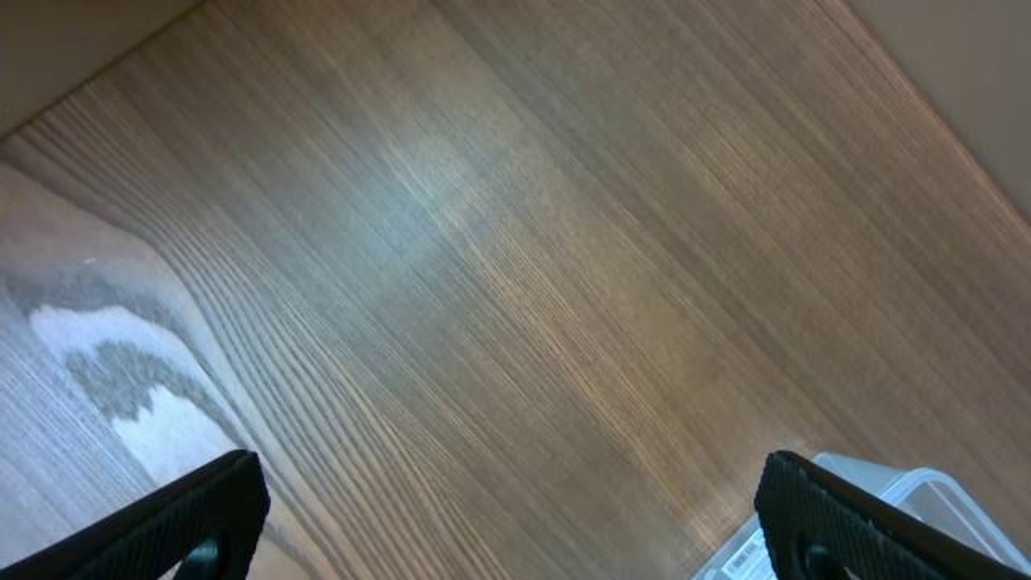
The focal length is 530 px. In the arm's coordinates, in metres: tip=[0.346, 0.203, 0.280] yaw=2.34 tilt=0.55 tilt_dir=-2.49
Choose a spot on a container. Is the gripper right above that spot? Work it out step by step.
Container: at (922, 492)
Where the gripper would land: (487, 373)
Error right in the image ≈ 0.262 m
Error up in the image ≈ -0.066 m
Image right, in the arm's axes = (cos(yaw), sin(yaw)) = (cos(2.34), sin(2.34)) = (-0.696, 0.718)
Image up, in the arm's axes = (-sin(yaw), cos(yaw)) = (-0.718, -0.696)
Move = error right × image right + error up × image up = 0.262 × (-0.696, 0.718) + (-0.066) × (-0.718, -0.696) = (-0.135, 0.234) m
Target = tip + move = (0.346, 0.203) + (-0.135, 0.234) = (0.211, 0.437) m
Length of the move = √((-0.135)² + 0.234²) = 0.270 m
Lined up (within 0.02 m)? 0.270 ≥ 0.02, so no
